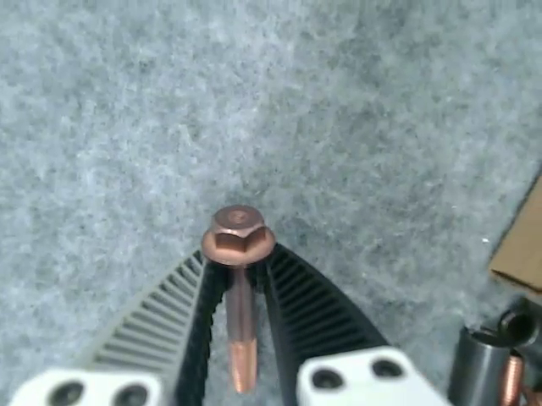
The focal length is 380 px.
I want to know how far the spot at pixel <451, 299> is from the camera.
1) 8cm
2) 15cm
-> 2)
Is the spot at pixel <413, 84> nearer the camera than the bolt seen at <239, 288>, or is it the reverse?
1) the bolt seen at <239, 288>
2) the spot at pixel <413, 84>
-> 1)
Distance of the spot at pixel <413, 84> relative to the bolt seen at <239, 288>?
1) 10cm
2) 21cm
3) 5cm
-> 1)
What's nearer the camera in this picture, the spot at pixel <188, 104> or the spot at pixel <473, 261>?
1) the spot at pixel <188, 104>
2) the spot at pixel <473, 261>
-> 1)
